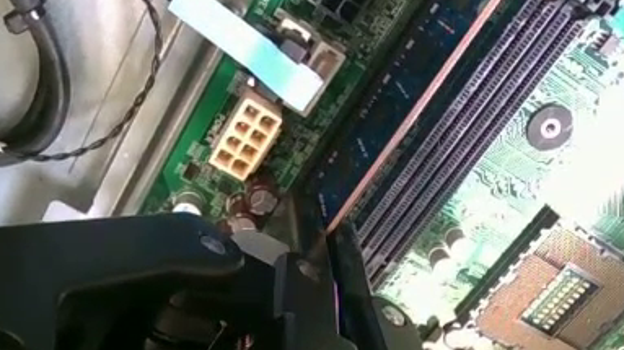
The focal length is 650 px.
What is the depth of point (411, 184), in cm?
16.4
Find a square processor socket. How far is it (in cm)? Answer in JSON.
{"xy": [567, 288], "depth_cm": 18.7}
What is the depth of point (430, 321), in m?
0.191
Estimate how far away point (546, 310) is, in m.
0.190
